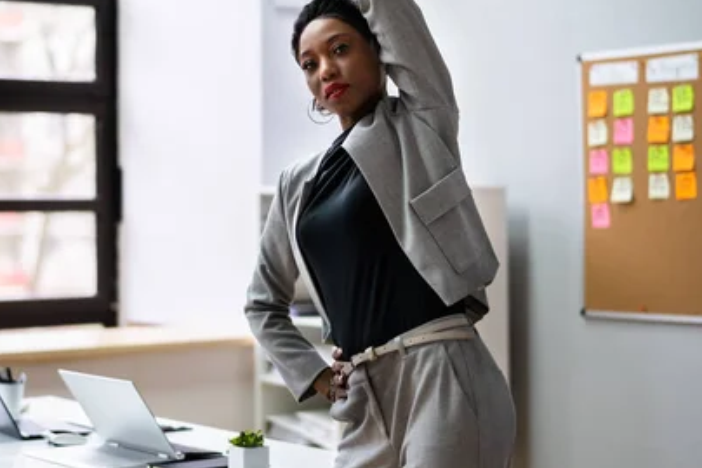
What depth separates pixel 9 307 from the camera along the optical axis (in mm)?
5069

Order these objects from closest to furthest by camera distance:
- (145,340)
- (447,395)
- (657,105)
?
(447,395), (657,105), (145,340)

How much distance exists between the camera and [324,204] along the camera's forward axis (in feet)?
7.20

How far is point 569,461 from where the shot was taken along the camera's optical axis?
4.23m

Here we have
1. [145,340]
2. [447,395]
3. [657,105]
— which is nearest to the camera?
[447,395]

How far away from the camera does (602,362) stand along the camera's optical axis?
409 cm

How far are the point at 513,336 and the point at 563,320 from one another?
0.74 ft

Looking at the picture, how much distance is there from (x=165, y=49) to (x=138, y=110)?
256mm

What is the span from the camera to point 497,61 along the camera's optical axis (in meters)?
4.40

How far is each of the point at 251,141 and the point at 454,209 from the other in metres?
2.93

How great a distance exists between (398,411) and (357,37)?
0.58 metres

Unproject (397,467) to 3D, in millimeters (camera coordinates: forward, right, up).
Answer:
(2082, 68, -344)

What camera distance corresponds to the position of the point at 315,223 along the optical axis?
2177 mm

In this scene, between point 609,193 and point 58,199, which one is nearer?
point 609,193

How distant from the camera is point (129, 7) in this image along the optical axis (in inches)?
208

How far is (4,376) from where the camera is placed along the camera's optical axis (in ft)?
11.1

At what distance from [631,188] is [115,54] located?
2204 mm

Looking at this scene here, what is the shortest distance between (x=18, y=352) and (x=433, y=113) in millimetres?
2569

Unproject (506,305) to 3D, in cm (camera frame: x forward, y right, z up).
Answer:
(421, 47, -21)

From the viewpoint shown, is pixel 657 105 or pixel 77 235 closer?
pixel 657 105

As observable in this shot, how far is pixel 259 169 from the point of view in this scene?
4942mm

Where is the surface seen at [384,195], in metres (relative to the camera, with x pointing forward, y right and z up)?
(2.11, 0.05, 0.06)

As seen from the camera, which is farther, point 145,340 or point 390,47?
point 145,340
